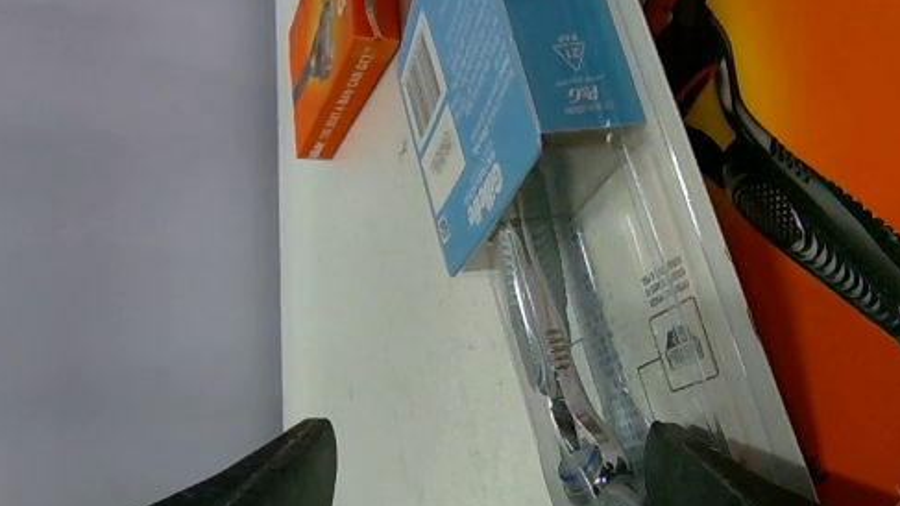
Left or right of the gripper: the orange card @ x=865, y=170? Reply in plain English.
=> Confirmed: right.
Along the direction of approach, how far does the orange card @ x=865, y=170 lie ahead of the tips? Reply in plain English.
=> Roughly 9 millimeters.
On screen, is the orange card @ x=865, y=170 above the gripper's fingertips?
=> Yes.
